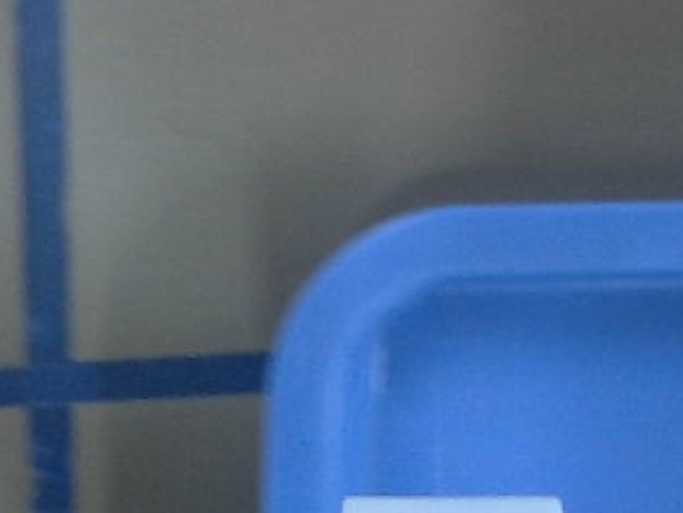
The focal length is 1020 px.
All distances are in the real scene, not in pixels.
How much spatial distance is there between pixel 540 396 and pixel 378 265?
2.08 inches

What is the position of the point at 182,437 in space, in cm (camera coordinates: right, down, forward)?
(-3.7, 4.2, 24.3)

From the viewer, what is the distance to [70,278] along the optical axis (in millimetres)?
231

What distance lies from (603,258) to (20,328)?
5.12 inches

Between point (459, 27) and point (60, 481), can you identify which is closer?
point (459, 27)

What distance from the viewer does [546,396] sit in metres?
0.239

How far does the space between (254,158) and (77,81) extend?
4.1 cm

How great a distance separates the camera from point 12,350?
0.235 meters

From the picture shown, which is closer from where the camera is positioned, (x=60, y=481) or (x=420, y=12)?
(x=420, y=12)

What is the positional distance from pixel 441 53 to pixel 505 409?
0.084 m

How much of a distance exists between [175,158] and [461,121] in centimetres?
6.4

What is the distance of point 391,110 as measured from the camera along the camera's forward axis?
0.225 metres

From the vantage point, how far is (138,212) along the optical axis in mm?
228

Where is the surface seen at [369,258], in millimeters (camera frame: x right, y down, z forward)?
(6, 0, 221)

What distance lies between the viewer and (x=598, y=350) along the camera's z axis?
23.8 cm

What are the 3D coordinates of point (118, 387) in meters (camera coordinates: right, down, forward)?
(-0.051, 0.030, 0.239)

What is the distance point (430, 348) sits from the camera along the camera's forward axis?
0.236 meters

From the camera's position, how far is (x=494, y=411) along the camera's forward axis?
0.787 feet

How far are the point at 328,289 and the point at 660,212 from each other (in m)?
0.072

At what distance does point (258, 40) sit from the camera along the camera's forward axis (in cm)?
22.1
